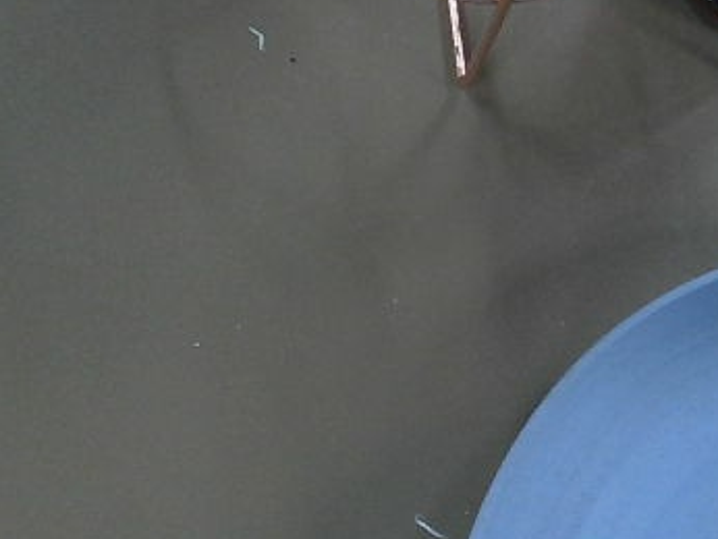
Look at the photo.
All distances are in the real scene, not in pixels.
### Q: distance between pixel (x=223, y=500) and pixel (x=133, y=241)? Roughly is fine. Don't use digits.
Seventy-one millimetres

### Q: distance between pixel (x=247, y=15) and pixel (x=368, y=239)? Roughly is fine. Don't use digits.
Seventy-four millimetres

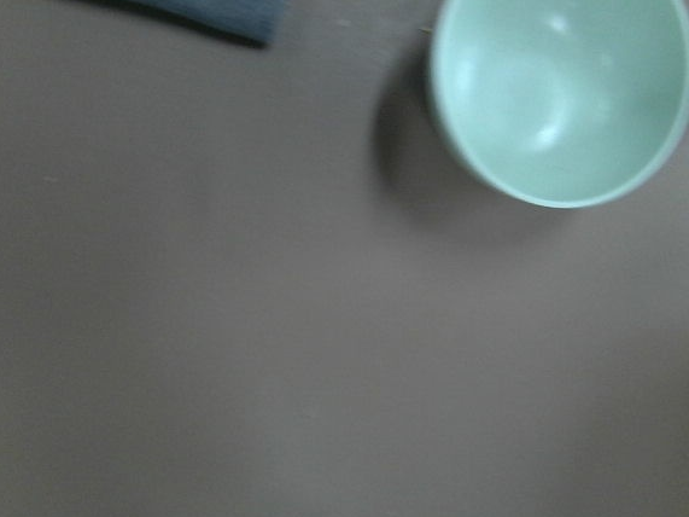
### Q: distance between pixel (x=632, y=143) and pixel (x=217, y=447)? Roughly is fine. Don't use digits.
Two hundred seventy-two millimetres

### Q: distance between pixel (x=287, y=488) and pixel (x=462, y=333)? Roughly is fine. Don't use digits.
One hundred twenty-eight millimetres

